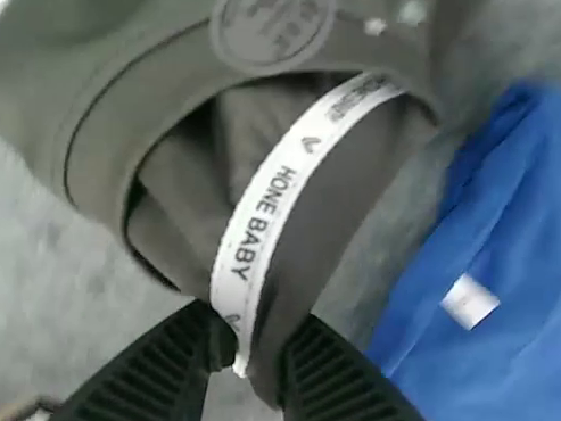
<question>What distance separates the surface at x=559, y=277 from the camera? No need to be exact. Answer in a sentence.</question>
<answer>It's roughly 8 inches from the lens.</answer>
<question>Is the surface at x=146, y=356 at a shallower depth than the surface at x=118, y=299?</question>
<answer>yes</answer>
<question>How much distance separates the camera from the surface at x=116, y=246? No need to be exact. Answer in a sentence.</question>
<answer>It's 9 inches away.</answer>
<question>Report the depth value at the surface at x=201, y=347. No need to be exact. Tell me briefly.</question>
<answer>4 inches.</answer>
<question>I'd like the distance from the camera to the surface at x=278, y=200. No need to be exact. Tell me briefly.</question>
<answer>Roughly 4 inches.</answer>
<question>The surface at x=531, y=197: more than 3.3 inches from the lens or not?</question>
<answer>yes</answer>
